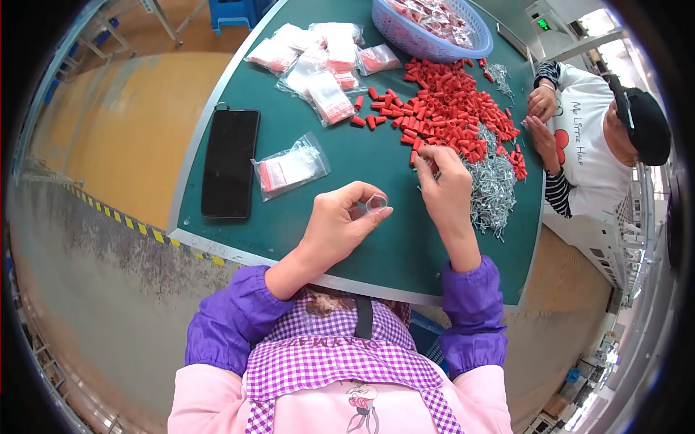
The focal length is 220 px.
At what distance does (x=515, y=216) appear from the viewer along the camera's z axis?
401 mm

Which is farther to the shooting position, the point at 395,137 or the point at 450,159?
the point at 395,137

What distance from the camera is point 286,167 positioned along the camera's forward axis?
28.9 centimetres

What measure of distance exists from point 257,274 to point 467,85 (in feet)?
1.60

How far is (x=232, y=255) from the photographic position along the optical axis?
0.29 meters

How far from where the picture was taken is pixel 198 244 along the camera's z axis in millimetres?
280

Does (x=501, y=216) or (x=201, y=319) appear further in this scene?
(x=501, y=216)

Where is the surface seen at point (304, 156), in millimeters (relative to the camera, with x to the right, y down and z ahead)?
(-58, -97, 295)

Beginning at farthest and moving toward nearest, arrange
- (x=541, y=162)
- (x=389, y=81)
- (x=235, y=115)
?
(x=541, y=162) > (x=389, y=81) > (x=235, y=115)

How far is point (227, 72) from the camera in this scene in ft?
0.88

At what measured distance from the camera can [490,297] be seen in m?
0.26

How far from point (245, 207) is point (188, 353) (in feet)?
0.71

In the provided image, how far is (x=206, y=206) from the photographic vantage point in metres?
0.27

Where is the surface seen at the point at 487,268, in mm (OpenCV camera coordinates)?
(198, 58, 264)

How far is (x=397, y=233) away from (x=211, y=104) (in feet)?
1.21

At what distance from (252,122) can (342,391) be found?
359 mm

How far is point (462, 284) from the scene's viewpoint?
0.883 ft

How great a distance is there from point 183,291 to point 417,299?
120.6 centimetres

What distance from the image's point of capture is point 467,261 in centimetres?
27.2

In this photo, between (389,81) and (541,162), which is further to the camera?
(541,162)

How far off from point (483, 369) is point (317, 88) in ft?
1.57

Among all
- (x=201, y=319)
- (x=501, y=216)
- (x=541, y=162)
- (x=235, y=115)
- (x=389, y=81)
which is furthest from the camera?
(x=541, y=162)

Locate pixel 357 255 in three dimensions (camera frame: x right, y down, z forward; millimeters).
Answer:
(15, 41, 325)
